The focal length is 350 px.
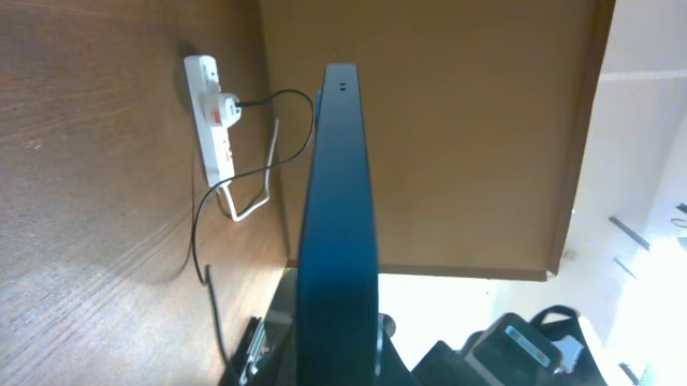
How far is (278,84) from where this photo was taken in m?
0.90

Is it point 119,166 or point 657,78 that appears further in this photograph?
point 657,78

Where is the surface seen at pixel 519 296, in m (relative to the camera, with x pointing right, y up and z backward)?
(1.399, -0.823, -2.776)

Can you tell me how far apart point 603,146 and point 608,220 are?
55.0cm

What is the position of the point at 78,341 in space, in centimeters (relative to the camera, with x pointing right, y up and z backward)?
(-24.9, -13.9, -32.4)

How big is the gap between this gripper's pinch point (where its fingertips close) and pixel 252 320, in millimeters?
742

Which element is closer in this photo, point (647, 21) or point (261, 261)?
point (261, 261)

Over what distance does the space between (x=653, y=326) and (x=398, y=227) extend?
8.187 feet

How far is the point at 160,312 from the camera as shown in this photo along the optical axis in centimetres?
44.6

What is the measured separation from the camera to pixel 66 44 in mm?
315

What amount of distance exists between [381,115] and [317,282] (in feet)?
2.80

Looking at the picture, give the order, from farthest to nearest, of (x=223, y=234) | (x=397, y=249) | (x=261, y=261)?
(x=397, y=249) → (x=261, y=261) → (x=223, y=234)

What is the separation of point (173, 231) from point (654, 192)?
3.00m

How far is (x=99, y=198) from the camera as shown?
0.35 metres

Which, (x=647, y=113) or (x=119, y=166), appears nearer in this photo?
(x=119, y=166)

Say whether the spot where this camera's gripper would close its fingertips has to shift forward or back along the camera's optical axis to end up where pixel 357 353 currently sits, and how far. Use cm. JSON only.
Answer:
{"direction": "back", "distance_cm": 2.9}

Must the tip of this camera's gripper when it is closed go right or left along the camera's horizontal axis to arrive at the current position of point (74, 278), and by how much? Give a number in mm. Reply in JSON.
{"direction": "left", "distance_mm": 249}

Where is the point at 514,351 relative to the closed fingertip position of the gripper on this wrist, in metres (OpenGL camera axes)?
(0.115, -0.072, -0.137)

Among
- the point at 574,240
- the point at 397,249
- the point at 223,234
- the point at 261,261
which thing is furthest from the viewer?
the point at 574,240

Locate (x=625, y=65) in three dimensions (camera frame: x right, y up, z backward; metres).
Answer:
(1.726, 0.787, -2.117)

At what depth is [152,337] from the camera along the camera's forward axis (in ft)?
1.41

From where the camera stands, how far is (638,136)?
2.25m

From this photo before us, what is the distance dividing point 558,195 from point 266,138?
0.77 meters

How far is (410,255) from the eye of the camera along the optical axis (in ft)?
3.38

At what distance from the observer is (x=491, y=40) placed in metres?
0.80

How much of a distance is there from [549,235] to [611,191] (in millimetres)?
1936

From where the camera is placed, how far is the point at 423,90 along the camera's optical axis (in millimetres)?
851
